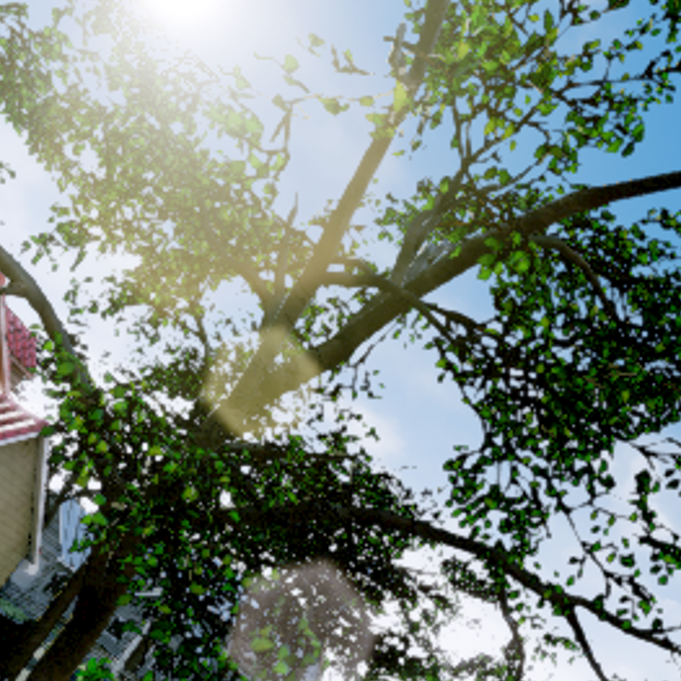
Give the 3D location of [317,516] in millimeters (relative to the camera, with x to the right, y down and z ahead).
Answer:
(-253, 1834, 8277)

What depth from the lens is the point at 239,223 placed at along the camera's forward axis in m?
10.9

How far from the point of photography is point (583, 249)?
10933 millimetres

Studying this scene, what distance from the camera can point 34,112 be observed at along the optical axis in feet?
72.9

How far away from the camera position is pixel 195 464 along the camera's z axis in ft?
21.4

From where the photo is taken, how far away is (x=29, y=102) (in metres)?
20.9

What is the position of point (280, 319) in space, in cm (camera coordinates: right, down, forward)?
(-67, -15, 914)

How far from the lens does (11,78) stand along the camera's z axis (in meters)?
21.1

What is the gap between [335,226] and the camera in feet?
28.8

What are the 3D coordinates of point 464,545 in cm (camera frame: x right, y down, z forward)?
(135, 230, 898)

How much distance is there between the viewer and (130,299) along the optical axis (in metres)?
10.5

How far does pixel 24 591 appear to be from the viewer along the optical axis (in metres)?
44.0
